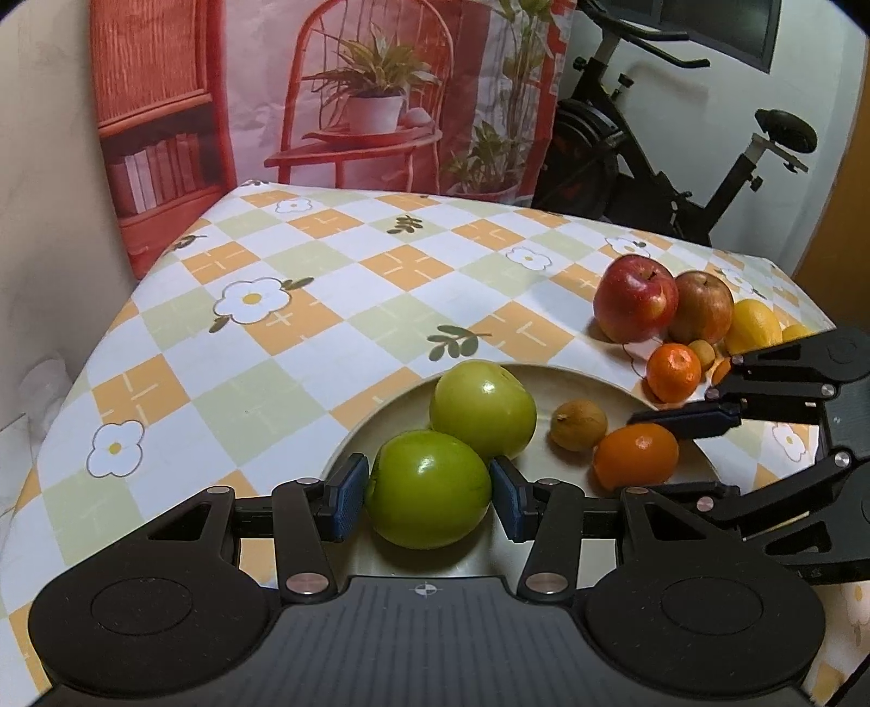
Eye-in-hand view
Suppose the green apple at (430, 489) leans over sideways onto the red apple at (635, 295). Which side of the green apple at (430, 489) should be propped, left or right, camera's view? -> Right.
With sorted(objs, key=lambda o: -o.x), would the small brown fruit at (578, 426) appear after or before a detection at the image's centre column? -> Before.
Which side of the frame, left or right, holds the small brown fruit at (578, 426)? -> Right.
